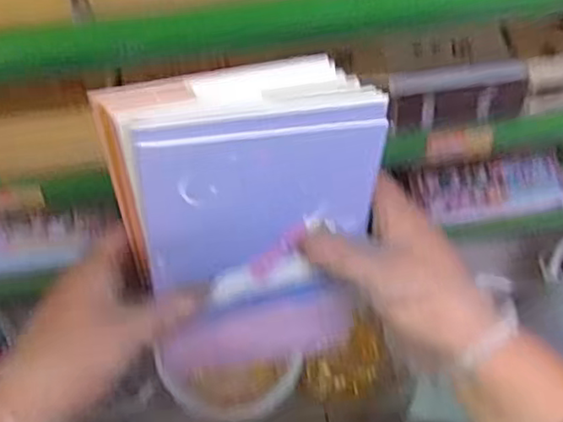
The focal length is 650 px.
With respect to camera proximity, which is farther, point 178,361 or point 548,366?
point 178,361

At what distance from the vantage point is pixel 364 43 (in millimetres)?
662

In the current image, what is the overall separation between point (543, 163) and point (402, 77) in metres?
0.273

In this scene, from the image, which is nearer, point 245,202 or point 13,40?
point 245,202

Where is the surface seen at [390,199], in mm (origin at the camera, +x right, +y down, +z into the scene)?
(67, -7, 406)

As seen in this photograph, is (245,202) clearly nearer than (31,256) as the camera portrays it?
Yes

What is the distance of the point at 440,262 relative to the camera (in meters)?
0.387

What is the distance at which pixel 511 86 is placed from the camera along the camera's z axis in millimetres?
656

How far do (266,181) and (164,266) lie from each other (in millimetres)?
83

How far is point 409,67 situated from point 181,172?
0.410m

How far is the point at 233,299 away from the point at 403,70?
14.67 inches

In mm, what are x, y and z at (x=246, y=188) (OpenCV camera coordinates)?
(-20, -13, 371)

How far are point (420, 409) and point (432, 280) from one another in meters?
0.152

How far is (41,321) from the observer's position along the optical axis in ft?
1.222

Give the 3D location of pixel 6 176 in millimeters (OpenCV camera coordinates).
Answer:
(-272, -34, 633)

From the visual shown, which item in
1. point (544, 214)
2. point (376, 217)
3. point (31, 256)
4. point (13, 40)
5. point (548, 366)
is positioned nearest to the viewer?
point (548, 366)

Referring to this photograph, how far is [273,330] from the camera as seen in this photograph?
45.1 cm

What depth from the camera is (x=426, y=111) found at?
0.657m

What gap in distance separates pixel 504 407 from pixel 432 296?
0.072 m

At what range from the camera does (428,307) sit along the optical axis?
38.2 cm

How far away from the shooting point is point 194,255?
0.394 m

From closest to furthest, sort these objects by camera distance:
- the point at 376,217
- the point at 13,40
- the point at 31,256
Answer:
the point at 376,217
the point at 13,40
the point at 31,256

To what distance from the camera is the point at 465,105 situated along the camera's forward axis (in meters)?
0.664
